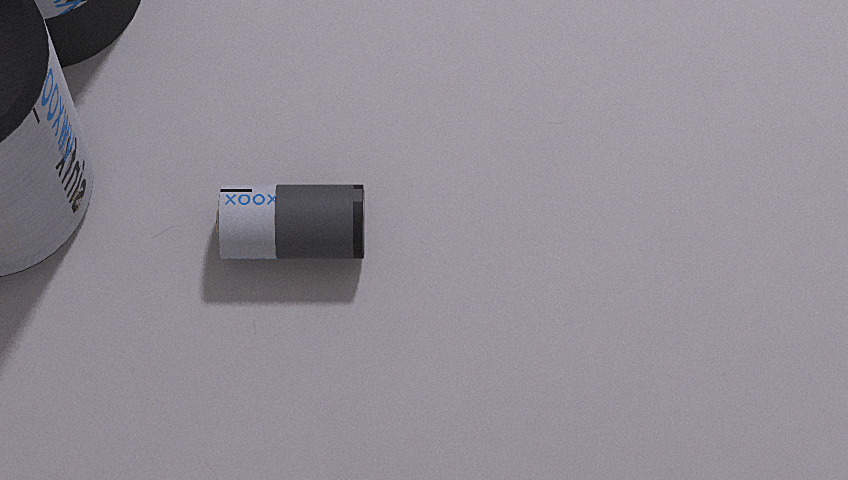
| the battery at (291, 222) distance from lens | 0.730 m. |
| the spot at (842, 118) z-depth | 0.773 m. |
| the spot at (63, 90) camera depth | 0.691 m. |
| distance the battery at (291, 222) to the spot at (42, 181) | 0.087 m. |
| depth reading for the spot at (339, 247) | 0.734 m. |
| estimated depth of the spot at (64, 226) | 0.738 m. |
| lens-to-spot at (667, 62) distance | 0.780 m. |
